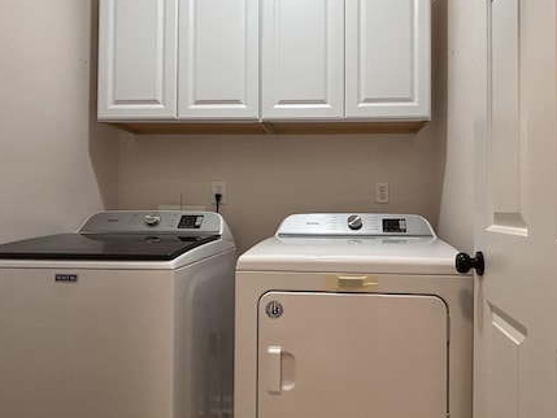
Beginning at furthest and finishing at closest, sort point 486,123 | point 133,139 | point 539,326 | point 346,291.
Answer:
point 133,139 → point 346,291 → point 486,123 → point 539,326

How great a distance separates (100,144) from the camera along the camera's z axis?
220 cm

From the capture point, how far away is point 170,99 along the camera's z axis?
1.92 meters

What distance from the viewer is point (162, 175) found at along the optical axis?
2.34 meters

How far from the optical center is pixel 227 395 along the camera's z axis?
1.83 m

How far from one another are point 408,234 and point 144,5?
1.60 m

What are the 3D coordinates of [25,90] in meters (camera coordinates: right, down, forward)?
(-0.96, -0.46, 1.68)

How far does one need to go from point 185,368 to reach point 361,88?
132cm

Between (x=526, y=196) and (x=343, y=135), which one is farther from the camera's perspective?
(x=343, y=135)

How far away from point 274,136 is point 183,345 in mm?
1229

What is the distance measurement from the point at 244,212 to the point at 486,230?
1.46 meters

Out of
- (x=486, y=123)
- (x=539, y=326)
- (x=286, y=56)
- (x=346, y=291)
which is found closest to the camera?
(x=539, y=326)

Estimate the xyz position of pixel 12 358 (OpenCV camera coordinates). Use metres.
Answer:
(-0.82, 0.47, 1.38)

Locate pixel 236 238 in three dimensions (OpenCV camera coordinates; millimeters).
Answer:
(-217, 159, 2264)

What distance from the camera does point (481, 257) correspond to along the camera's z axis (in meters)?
0.98

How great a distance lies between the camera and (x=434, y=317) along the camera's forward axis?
1148 millimetres

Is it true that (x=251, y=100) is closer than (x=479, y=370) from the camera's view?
No

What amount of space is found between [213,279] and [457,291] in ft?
3.10

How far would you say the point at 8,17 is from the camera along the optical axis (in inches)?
62.6

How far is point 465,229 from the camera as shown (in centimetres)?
140

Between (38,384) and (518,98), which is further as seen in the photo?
(38,384)

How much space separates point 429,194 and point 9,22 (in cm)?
193

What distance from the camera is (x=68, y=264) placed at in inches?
53.2
